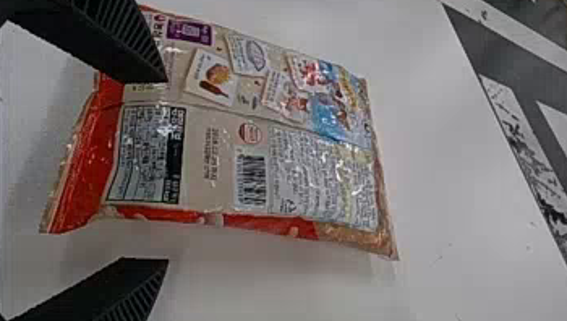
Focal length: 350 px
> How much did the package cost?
Can't tell from the photo.
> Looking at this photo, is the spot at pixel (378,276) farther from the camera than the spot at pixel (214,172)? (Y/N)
Y
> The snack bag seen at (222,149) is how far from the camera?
about 20.4 centimeters
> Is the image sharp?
No, it is somewhat blurry and the small print is hard to read.
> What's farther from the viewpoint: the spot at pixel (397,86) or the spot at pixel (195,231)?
the spot at pixel (397,86)
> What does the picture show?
A shiny plastic food package with a barcode and printed labels lies on a white surface, with black gripper fingers at the left.
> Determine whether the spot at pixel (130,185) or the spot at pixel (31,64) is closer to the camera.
the spot at pixel (130,185)
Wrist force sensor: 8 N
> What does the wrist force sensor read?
The wrist force sensor reads 8 N.
